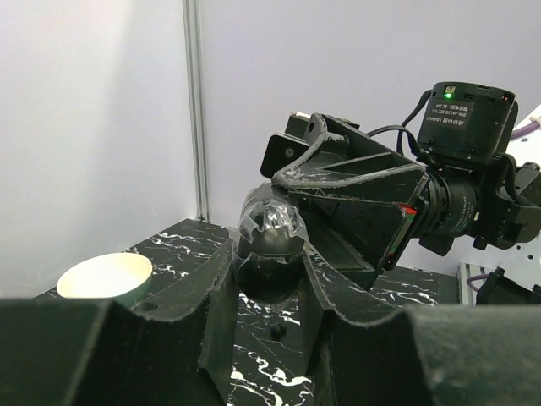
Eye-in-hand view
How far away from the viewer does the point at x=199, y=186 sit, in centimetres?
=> 102.3
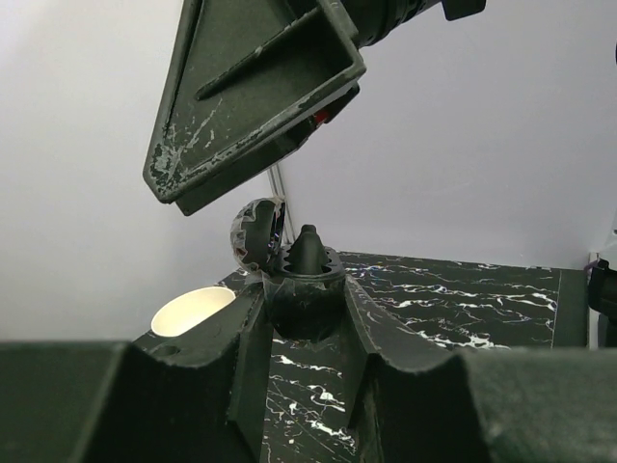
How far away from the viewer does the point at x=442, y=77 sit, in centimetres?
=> 72.9
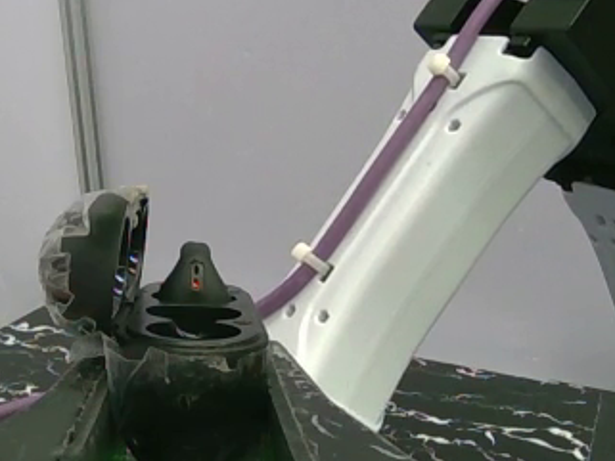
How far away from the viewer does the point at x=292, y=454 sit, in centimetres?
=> 8.9
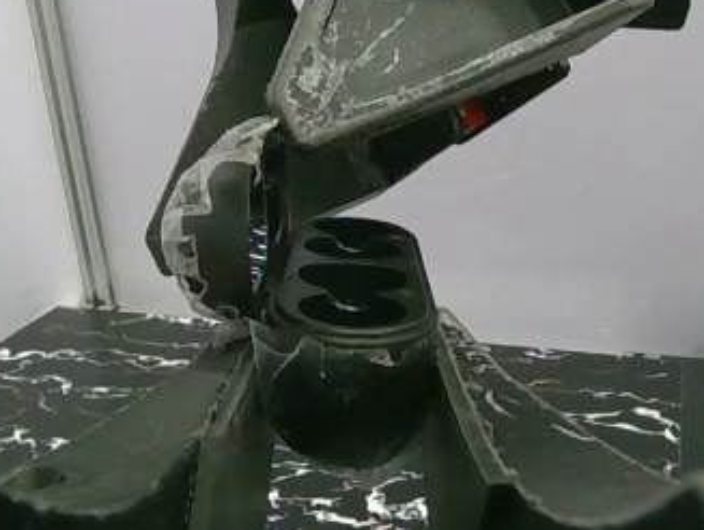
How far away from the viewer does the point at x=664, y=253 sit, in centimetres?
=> 81.3
